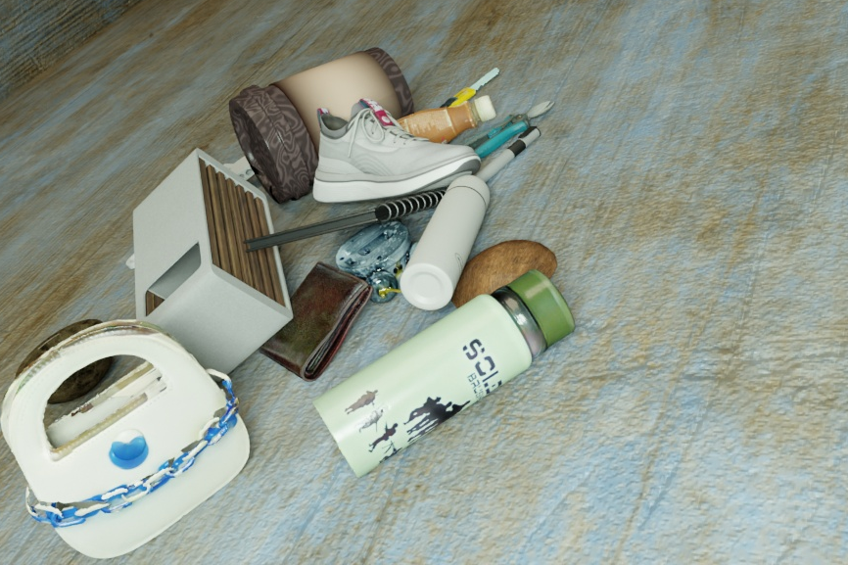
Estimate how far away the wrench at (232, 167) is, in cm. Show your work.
Opposite edges: (125, 261), (248, 166)
Actual size across the line of sight ≈ 24.0 cm
Size in the image = √((248 - 125)² + (261 - 166)²) = 155 px
Focal length ≈ 900 px
Depth = focal length · actual size / size in the image = 900 · 24.0 / 155 = 139.4 cm
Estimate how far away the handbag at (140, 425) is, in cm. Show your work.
Opposite edges: (32, 516), (224, 373)
Actual size across the line of sight ≈ 21.1 cm
Size in the image = √((224 - 32)² + (516 - 373)²) = 239 px
Depth = focal length · actual size / size in the image = 900 · 21.1 / 239 = 79.5 cm
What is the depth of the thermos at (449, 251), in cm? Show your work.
Opposite edges: (481, 178), (416, 307)
Actual size across the line of sight ≈ 15.3 cm
Size in the image = √((481 - 416)² + (307 - 178)²) = 144 px
Depth = focal length · actual size / size in the image = 900 · 15.3 / 144 = 95.6 cm
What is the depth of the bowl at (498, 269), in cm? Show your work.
Opposite edges: (453, 293), (556, 259)
Actual size across the line of sight ≈ 11.0 cm
Size in the image = √((556 - 453)² + (293 - 259)²) = 108 px
Depth = focal length · actual size / size in the image = 900 · 11.0 / 108 = 91.7 cm
